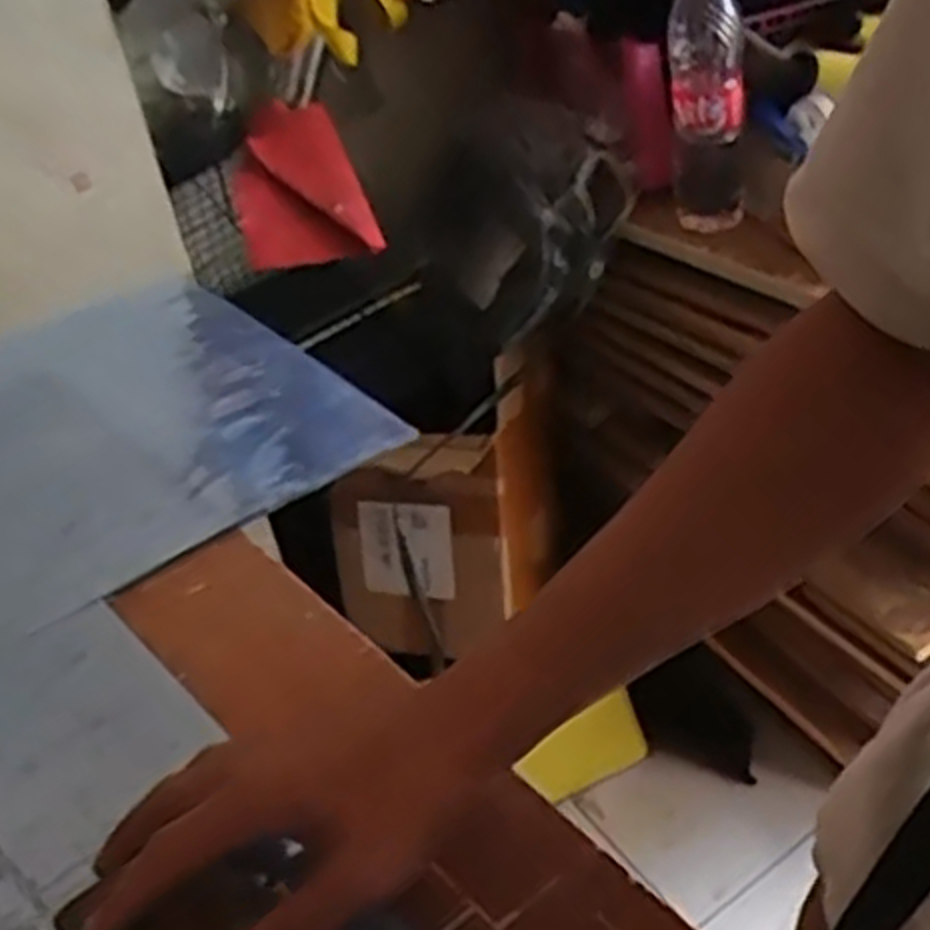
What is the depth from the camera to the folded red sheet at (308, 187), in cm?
102.5
